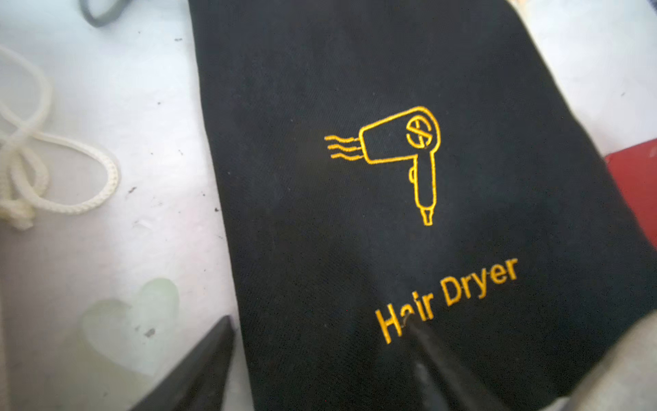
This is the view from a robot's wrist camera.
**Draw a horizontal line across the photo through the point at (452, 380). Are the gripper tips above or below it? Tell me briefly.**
In the photo, the gripper tips are above the point at (452, 380).

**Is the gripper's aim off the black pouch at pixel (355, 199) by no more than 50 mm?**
yes

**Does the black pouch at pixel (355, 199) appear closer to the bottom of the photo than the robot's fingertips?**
No.

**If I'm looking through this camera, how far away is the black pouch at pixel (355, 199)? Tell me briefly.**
121 mm or so.

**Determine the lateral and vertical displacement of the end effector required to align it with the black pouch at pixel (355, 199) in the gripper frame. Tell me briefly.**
Go 18 mm right and 33 mm up.

